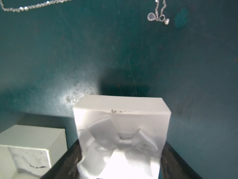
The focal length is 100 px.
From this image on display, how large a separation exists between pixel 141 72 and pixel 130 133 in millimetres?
60

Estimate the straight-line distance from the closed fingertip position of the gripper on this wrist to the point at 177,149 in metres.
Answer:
0.087

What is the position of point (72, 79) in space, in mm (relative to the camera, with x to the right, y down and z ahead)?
(-54, -11, 114)

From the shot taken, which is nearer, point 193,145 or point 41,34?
point 41,34

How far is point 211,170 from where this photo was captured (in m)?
0.138

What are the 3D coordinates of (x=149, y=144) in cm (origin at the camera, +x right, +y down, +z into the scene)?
(2.2, 3.6, 7.2)

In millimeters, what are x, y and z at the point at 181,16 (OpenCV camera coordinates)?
(57, -62, 90)

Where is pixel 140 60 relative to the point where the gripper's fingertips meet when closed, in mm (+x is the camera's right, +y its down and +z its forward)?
(22, -76, 7)

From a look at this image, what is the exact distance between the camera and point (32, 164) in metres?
0.139

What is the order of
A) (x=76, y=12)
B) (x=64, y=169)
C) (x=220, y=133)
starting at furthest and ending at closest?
(x=220, y=133)
(x=76, y=12)
(x=64, y=169)

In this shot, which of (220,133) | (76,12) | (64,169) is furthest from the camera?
(220,133)

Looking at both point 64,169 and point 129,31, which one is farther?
point 129,31

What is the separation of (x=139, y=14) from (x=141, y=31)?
0.013m

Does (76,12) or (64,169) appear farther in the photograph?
(76,12)

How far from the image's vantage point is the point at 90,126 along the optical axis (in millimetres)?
71

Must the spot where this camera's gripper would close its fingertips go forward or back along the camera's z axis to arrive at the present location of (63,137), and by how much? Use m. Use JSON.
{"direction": "forward", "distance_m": 0.038}

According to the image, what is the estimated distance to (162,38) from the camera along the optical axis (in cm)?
9.6

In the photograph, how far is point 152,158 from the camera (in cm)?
7.8

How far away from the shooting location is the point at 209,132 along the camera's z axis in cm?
12.2

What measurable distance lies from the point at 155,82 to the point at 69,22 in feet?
0.345

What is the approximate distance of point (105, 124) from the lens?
0.071m

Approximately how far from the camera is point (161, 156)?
3.14 inches

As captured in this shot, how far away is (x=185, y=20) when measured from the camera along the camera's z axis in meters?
0.091

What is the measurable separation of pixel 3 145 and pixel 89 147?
11.2 cm

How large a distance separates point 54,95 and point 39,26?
0.230 feet

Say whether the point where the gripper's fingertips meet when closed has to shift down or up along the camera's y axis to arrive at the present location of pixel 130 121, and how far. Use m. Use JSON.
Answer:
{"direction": "up", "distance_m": 0.028}

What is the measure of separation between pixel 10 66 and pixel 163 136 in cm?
17.3
